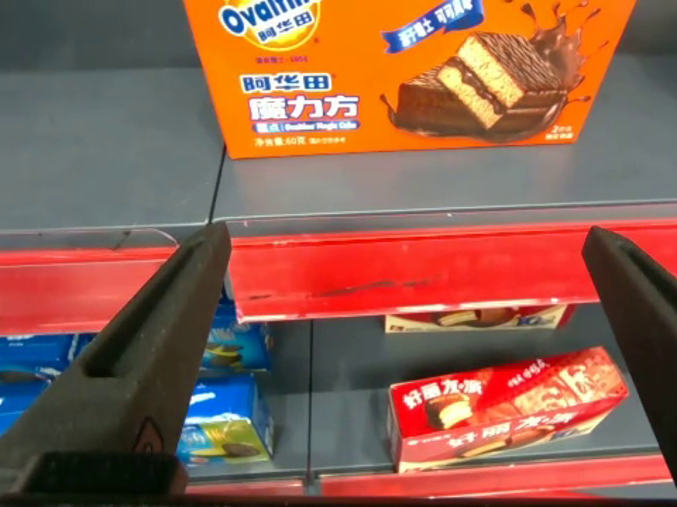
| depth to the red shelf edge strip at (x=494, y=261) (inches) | 8.0 |
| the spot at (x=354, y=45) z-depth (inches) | 7.3 |
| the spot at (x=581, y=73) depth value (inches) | 7.7 |
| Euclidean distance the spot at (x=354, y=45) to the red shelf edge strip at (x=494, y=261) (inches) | 4.3 |
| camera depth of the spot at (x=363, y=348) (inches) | 22.9 |
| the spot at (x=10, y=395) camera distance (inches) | 17.6 |
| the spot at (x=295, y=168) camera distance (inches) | 8.8 |
